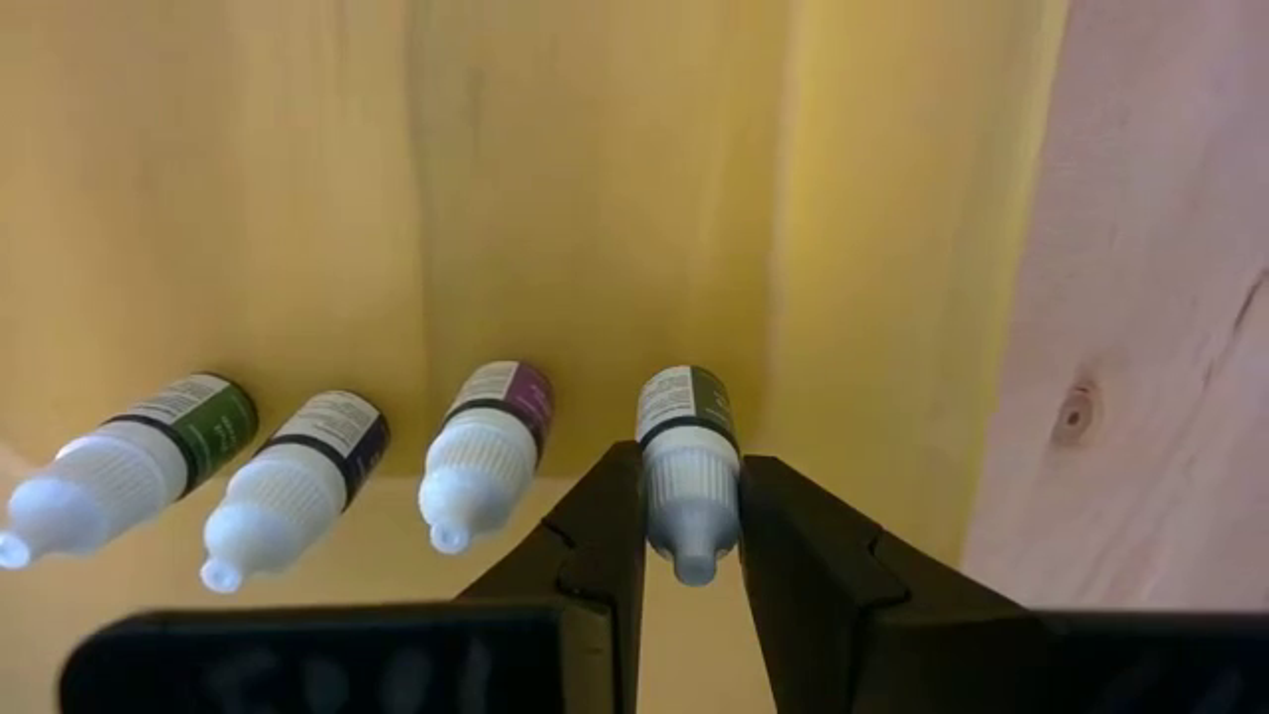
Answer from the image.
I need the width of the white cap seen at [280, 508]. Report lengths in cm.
1.6
